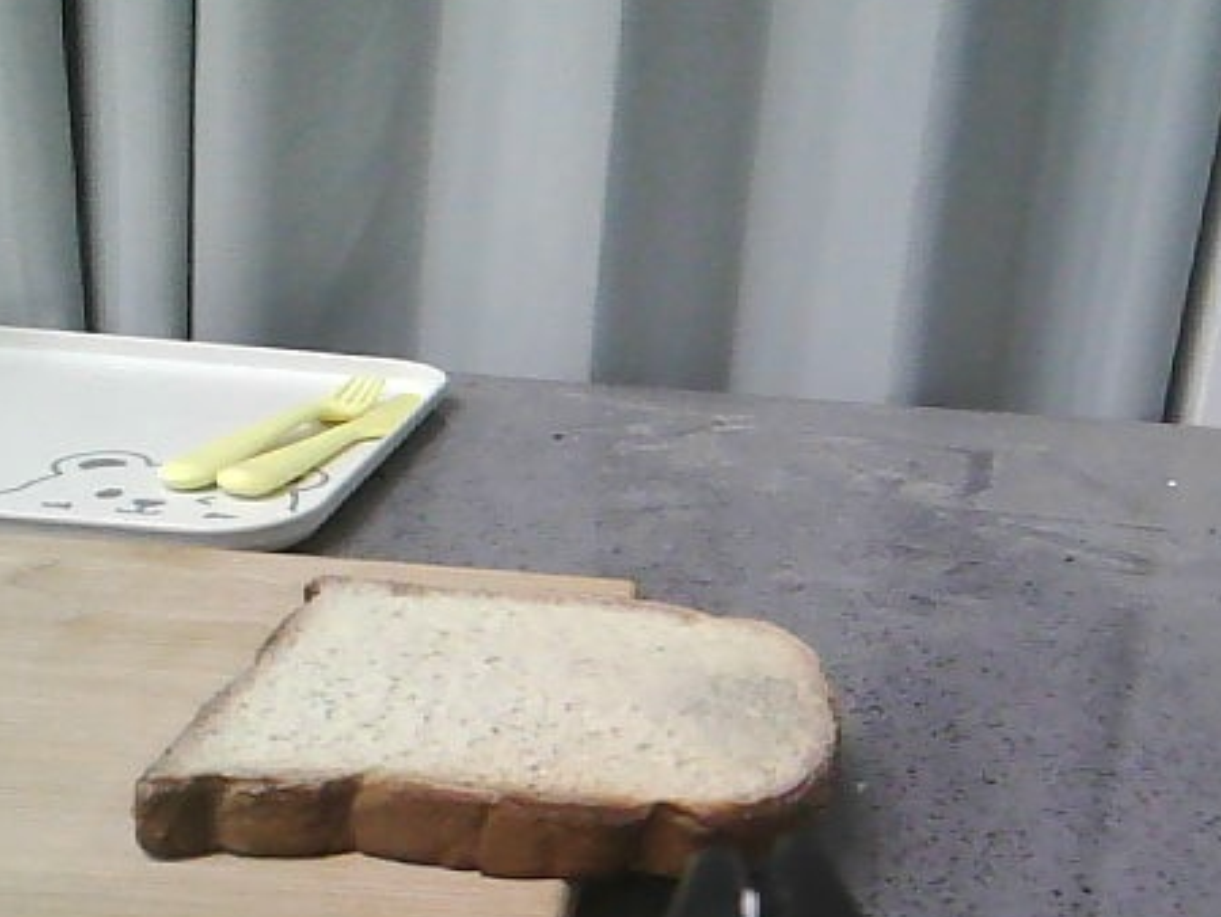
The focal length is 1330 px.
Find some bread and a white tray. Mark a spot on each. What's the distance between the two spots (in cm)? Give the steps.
Bread: at (516, 728), depth ≈ 29.2 cm
White tray: at (50, 421), depth ≈ 58.1 cm
Difference across the image ≈ 26.9 cm
Depth difference = 58.1 - 29.2 = 28.9 cm
Straight-line distance = √(difference across the image² + depth difference²) = √(26.9² + 28.9²) = 39.5 cm
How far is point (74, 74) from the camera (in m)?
0.701
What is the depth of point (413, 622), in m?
0.337
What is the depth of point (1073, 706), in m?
0.398
